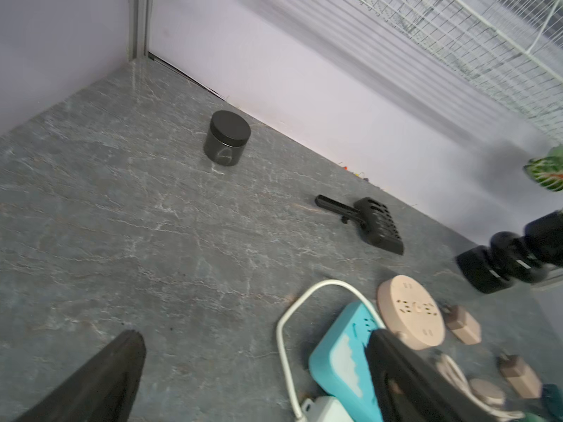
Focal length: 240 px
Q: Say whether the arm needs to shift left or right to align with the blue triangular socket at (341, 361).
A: Right
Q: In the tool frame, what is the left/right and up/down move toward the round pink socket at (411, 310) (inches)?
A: Right: 9.6 in, then down: 8.1 in
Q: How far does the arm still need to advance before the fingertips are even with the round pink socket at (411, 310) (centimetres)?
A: Around 19.2 cm
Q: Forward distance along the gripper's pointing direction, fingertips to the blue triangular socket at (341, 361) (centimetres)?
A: Around 9.3 cm
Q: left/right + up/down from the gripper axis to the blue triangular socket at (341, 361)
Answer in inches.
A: Right: 3.8 in, then down: 6.4 in
